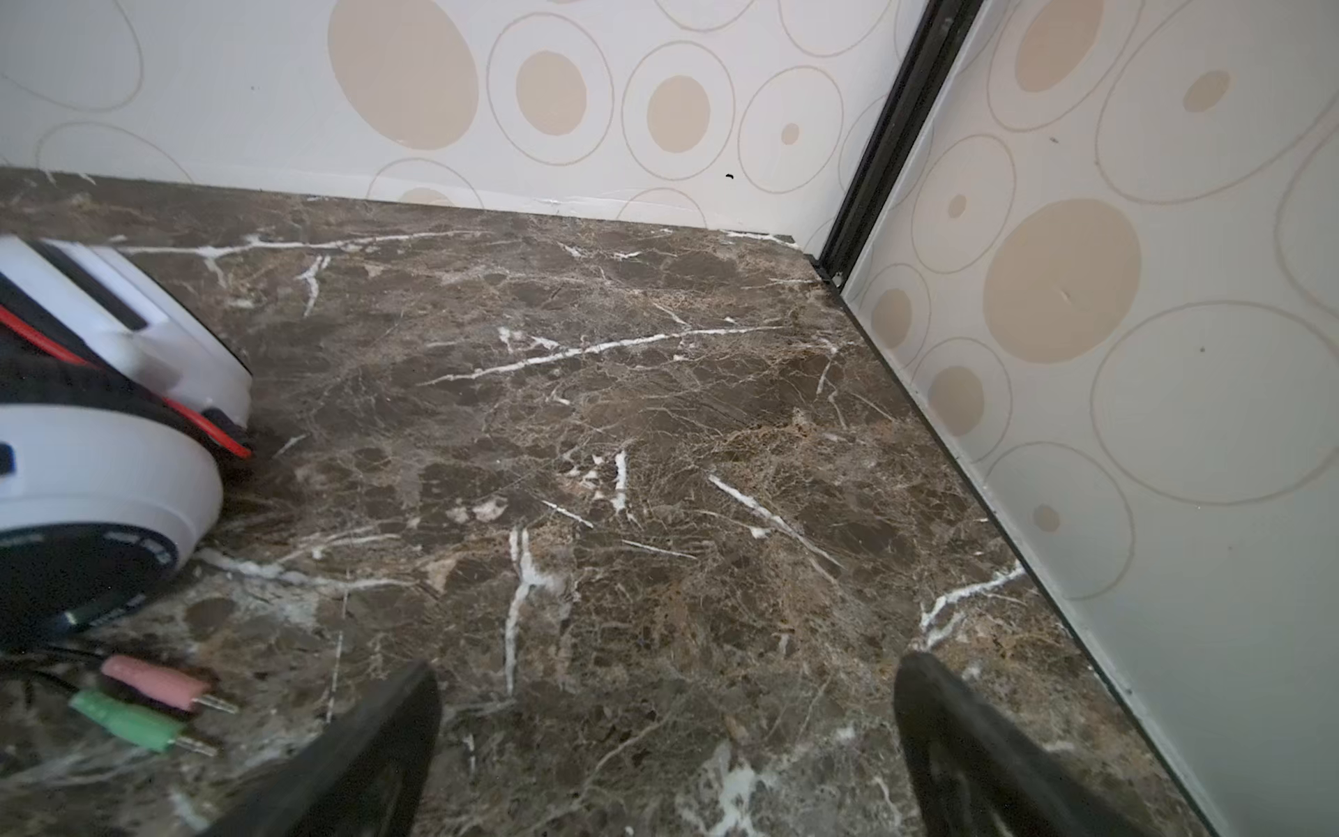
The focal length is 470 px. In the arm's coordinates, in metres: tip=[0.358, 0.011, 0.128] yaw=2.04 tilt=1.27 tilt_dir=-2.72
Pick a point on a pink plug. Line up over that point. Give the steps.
Pink plug: pixel (155, 681)
Spot straight below the gripper: (614, 794)
Gap right in the image ≈ -0.171 m
Gap up in the image ≈ 0.027 m
Image right, in the arm's axes = (cos(yaw), sin(yaw)) = (cos(2.04), sin(2.04)) = (-0.452, 0.892)
Image up, in the arm's axes = (-sin(yaw), cos(yaw)) = (-0.892, -0.452)
Move = gap right * image right + gap up * image up = -0.171 * (-0.452, 0.892) + 0.027 * (-0.892, -0.452) = (0.053, -0.165) m
New position = tip + move = (0.358, 0.011) + (0.053, -0.165) = (0.411, -0.154) m
Length of the move = sqrt(0.053^2 + (-0.165)^2) = 0.173 m
Already lined up (within 0.02 m)? 0.173 >= 0.02, so no
